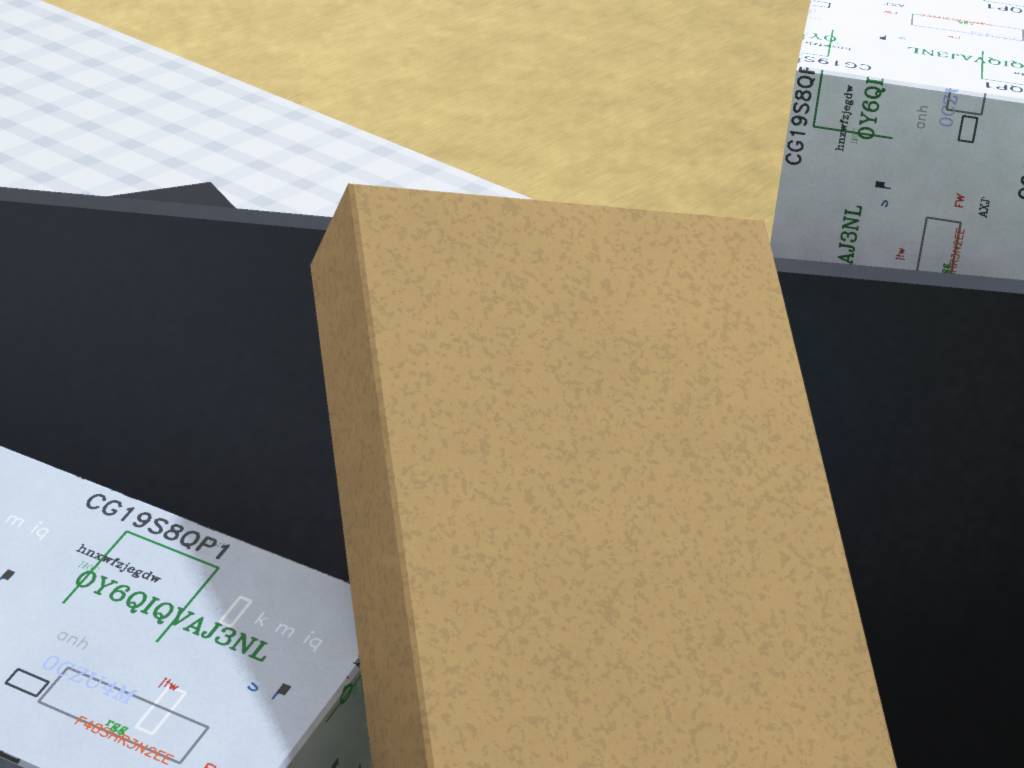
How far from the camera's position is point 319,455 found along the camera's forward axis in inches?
23.13

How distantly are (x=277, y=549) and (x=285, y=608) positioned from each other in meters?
0.157

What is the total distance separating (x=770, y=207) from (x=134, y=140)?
2.032 m

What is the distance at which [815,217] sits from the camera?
59.3cm

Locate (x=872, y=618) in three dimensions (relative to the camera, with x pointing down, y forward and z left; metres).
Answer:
(0.057, 0.605, -0.087)

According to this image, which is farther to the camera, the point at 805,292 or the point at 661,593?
the point at 805,292

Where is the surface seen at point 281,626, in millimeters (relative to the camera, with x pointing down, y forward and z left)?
(43, 441, 41)

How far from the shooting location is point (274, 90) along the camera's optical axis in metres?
3.163

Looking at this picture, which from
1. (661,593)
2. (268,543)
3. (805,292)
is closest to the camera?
(661,593)

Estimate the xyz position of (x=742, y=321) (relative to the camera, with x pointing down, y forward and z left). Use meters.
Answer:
(-0.012, 0.470, -0.043)

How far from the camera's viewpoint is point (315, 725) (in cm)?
42.5

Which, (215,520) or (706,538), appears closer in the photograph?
(706,538)

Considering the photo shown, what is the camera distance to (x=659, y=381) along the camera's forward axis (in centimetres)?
45.5

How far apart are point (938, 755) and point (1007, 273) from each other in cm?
12.4

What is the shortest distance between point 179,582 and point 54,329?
0.140 m

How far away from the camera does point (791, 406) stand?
46.3 cm

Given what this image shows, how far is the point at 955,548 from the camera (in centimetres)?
59.5

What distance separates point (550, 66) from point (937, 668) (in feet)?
9.020

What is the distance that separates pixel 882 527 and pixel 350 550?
0.621 feet

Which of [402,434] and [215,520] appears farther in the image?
[215,520]

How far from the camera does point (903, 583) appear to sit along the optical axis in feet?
1.968

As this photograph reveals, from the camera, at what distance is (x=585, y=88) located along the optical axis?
325.9 cm

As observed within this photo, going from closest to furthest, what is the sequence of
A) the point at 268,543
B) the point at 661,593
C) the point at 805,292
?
1. the point at 661,593
2. the point at 805,292
3. the point at 268,543
